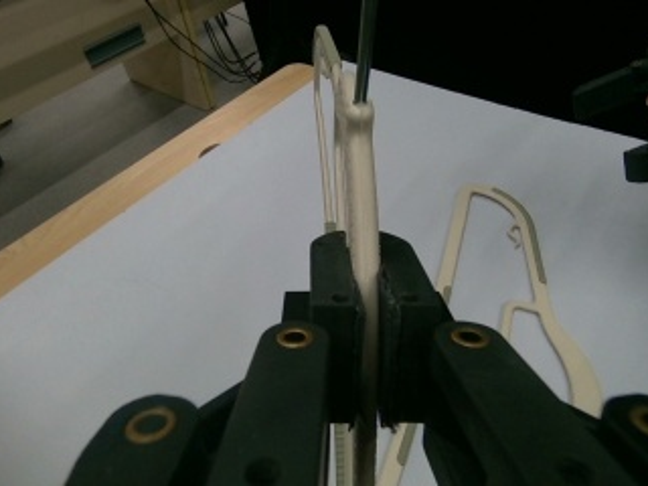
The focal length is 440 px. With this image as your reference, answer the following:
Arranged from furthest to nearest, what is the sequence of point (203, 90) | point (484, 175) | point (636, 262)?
point (203, 90)
point (484, 175)
point (636, 262)

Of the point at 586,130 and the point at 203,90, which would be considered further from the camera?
the point at 203,90

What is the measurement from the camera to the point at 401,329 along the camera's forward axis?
3.10 inches

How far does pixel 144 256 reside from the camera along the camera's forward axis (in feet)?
1.409

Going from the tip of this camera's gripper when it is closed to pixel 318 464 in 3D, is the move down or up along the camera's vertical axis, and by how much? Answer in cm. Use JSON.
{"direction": "down", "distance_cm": 1.7}

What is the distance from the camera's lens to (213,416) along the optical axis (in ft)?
0.218

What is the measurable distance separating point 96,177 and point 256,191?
1.332 metres

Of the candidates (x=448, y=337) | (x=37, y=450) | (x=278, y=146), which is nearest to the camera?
(x=448, y=337)

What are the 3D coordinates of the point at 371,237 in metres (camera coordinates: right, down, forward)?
(0.010, -0.001, 0.090)

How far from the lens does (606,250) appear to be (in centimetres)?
38.3

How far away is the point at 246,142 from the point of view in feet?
1.781

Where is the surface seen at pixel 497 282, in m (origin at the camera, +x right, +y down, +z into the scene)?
(0.145, 0.033, 0.372)

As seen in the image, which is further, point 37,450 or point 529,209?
point 529,209

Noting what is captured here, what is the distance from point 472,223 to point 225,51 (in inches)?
65.40

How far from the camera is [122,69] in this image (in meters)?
2.104

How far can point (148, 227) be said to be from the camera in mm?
455

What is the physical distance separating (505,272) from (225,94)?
1.685 metres

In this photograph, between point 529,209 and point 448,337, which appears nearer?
point 448,337

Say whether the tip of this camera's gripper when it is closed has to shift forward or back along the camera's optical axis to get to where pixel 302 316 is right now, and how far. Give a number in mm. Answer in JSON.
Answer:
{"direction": "back", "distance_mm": 27}

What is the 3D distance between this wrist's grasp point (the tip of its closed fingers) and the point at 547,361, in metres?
0.272

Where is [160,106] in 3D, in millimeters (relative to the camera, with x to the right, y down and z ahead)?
(-696, -584, 1852)

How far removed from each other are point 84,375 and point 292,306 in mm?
333

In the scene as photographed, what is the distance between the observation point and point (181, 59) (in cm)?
165.6

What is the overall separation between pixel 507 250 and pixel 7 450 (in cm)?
42.7

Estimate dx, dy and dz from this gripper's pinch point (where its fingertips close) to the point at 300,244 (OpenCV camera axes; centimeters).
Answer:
(-2.9, -0.7, 30.8)

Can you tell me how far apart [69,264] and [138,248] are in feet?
0.230

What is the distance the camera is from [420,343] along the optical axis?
80mm
